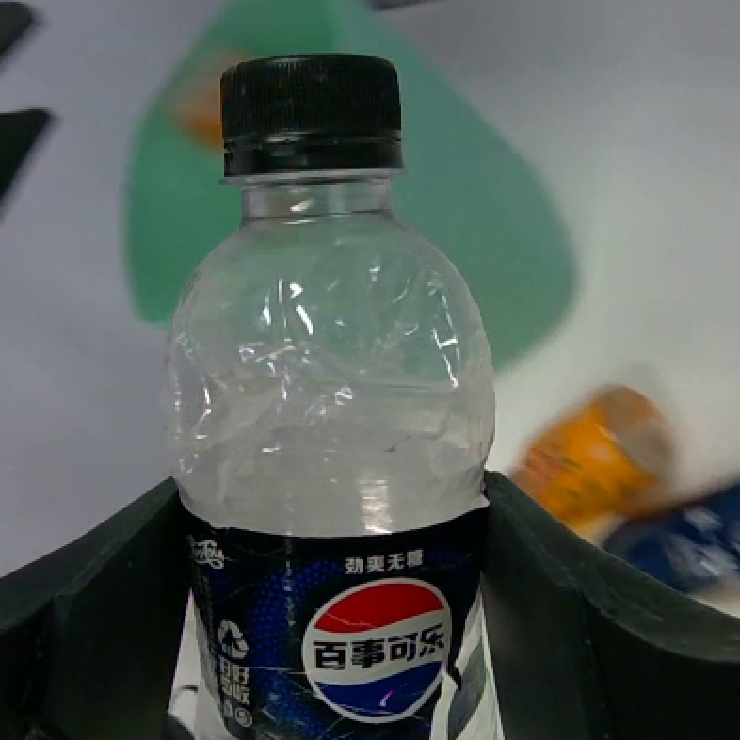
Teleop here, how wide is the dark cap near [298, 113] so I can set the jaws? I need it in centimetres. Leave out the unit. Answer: 1.7
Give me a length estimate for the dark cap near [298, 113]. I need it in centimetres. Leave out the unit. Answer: 2.9
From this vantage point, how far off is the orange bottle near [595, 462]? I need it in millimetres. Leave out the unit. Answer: 424
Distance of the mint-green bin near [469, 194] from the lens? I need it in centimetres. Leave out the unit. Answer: 44.0
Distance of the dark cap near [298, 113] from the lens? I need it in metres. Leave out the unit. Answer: 0.113
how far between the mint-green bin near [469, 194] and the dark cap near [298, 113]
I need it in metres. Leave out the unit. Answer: 0.343
